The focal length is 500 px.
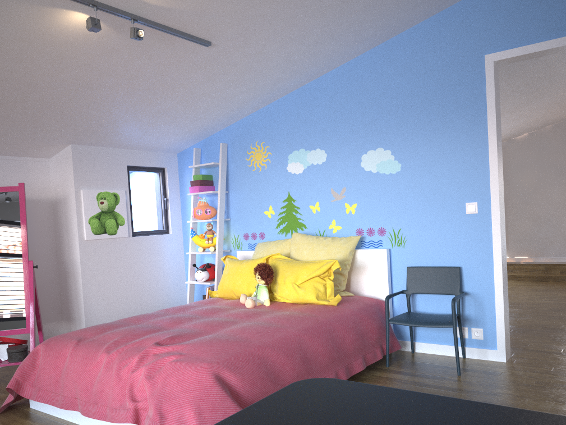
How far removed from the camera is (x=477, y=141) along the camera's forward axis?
138 inches

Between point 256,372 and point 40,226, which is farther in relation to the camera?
point 40,226

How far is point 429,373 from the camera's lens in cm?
327

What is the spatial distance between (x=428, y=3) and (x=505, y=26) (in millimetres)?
530

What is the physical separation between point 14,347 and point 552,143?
29.5 feet

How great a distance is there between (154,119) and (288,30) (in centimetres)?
149

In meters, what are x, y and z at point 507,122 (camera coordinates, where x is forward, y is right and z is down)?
(7.90, 3.53, -1.41)

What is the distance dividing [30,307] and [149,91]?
1.84 meters

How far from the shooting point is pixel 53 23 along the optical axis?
2.67 metres

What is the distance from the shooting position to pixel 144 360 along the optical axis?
8.18 ft

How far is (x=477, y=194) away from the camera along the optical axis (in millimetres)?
3518

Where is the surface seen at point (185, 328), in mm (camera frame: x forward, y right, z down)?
(2992, -594, 707)

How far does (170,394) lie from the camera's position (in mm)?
2207

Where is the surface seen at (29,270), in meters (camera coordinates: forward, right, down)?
(3.73, -1.91, 0.44)

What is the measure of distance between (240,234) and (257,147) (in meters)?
0.85

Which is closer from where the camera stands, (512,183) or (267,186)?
(267,186)

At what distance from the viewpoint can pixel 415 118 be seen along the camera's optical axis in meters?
3.78

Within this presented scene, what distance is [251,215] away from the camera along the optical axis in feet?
15.5

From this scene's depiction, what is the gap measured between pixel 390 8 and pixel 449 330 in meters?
2.32

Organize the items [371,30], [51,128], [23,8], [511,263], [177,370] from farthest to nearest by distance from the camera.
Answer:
[511,263] → [51,128] → [371,30] → [23,8] → [177,370]

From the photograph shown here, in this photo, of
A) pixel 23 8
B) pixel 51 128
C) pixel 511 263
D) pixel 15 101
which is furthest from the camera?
pixel 511 263

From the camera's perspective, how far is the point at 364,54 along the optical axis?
13.1 feet

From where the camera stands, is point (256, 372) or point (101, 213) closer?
point (256, 372)
